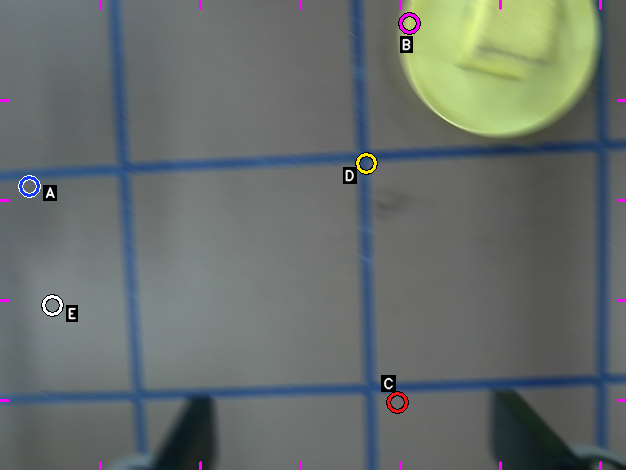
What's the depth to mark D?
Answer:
451 millimetres
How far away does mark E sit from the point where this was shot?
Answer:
472 millimetres
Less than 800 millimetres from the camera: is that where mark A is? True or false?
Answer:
true
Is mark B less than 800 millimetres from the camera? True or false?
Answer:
true
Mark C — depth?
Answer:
470 millimetres
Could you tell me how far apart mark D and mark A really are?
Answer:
345 millimetres
